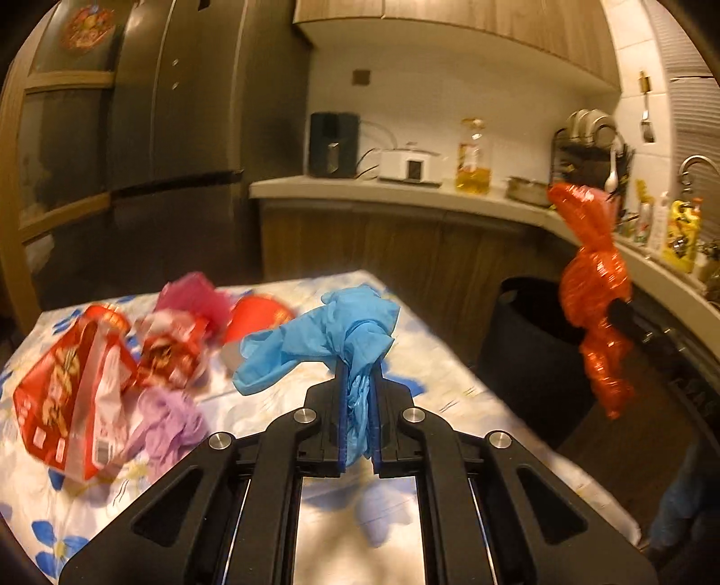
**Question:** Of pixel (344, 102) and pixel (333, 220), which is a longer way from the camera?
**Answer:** pixel (344, 102)

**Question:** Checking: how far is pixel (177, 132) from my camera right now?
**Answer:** 64 centimetres

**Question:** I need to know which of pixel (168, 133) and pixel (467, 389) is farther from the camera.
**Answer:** pixel (168, 133)

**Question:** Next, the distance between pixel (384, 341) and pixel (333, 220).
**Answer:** 80 centimetres

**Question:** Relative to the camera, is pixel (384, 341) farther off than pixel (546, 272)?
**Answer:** nope

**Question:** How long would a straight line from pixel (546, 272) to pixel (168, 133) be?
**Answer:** 131 centimetres

